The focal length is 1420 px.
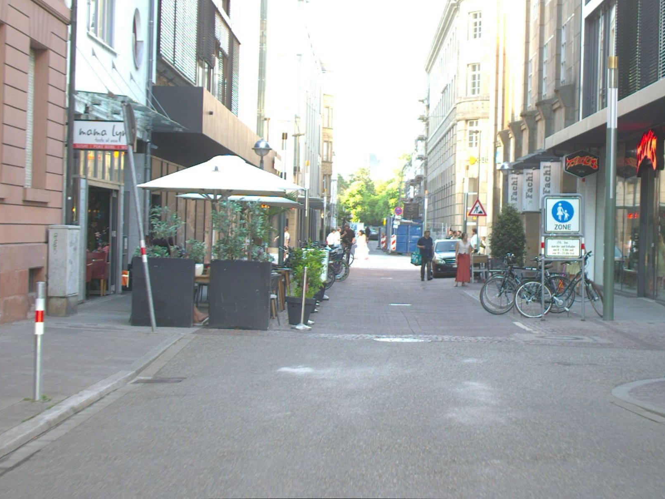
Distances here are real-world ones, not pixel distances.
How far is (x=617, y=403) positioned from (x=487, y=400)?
1198 mm

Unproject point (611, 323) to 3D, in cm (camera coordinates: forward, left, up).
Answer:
(2459, -480, -126)

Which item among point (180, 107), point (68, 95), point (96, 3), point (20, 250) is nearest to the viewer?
point (20, 250)

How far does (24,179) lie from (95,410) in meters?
8.19

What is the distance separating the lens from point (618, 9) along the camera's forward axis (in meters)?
37.4

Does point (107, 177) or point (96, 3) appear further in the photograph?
point (107, 177)

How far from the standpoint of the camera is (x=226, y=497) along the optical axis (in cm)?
825

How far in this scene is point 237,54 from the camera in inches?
1841

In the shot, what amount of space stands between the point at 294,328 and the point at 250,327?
1.16 metres

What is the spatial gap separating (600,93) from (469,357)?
2374cm

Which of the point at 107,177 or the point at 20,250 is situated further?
the point at 107,177

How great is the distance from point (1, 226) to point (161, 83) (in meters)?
13.6

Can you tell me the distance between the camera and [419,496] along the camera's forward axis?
832 centimetres

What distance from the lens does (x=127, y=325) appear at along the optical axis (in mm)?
20665

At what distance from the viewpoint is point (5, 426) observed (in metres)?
10.7

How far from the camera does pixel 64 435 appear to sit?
1075 centimetres

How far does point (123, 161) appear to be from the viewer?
1100 inches

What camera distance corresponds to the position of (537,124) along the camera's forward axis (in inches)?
2221

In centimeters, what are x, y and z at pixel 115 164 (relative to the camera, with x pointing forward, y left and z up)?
(2715, 415, 161)

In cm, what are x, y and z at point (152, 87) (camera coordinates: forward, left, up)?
(3069, 388, 347)

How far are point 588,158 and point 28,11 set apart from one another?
68.4 ft

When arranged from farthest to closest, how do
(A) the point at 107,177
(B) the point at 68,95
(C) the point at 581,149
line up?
(C) the point at 581,149, (A) the point at 107,177, (B) the point at 68,95

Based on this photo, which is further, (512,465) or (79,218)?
(79,218)
